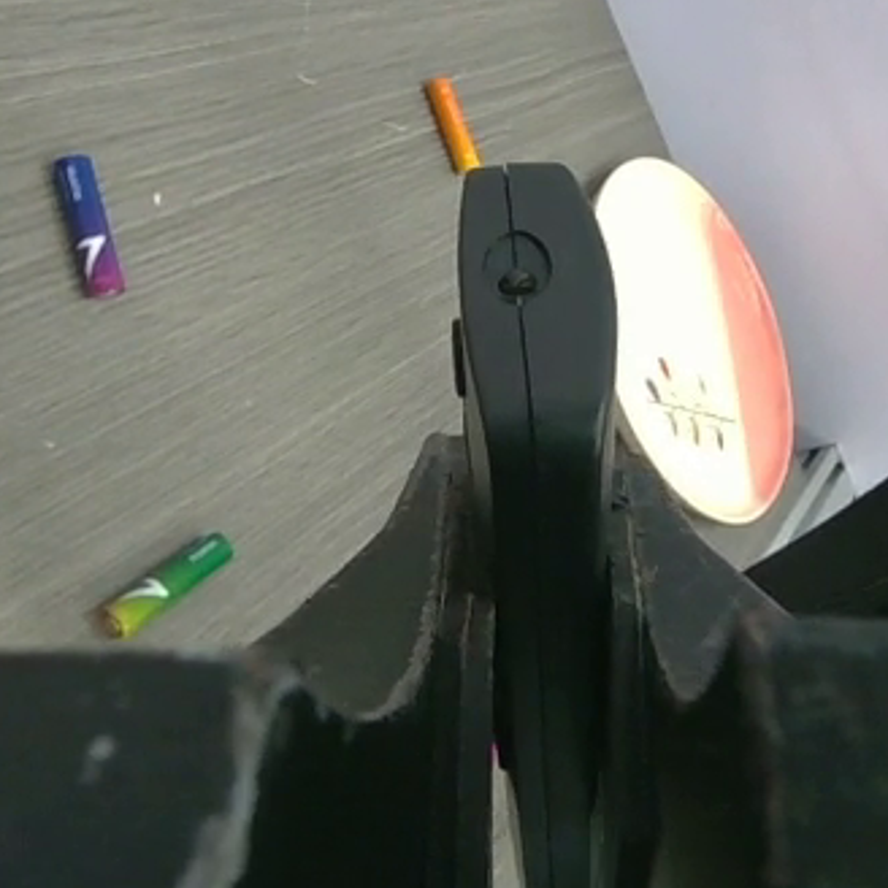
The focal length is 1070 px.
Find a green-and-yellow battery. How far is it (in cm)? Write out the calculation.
Location: (166, 586)
Opposite edges: (103, 628), (228, 541)
Size in the image = √((228 - 103)² + (628 - 541)²) = 152 px
True size ≈ 4.3 cm
Distance from the camera = focal length × true size / size in the image = 1070 × 4.3 / 152 = 30.3 cm
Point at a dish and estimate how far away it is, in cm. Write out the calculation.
Location: (713, 328)
Opposite edges: (675, 166), (723, 523)
Size in the image = √((723 - 675)² + (523 - 166)²) = 360 px
True size ≈ 20.9 cm
Distance from the camera = focal length × true size / size in the image = 1070 × 20.9 / 360 = 62.1 cm
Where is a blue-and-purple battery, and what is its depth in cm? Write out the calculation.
Location: (93, 223)
Opposite edges: (68, 155), (106, 296)
Size in the image = √((106 - 68)² + (296 - 155)²) = 146 px
True size ≈ 4.4 cm
Distance from the camera = focal length × true size / size in the image = 1070 × 4.4 / 146 = 32.2 cm
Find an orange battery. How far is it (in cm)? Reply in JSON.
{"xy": [450, 123], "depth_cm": 47.3}
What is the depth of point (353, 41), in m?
0.445
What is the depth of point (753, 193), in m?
0.690
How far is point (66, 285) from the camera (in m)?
0.311
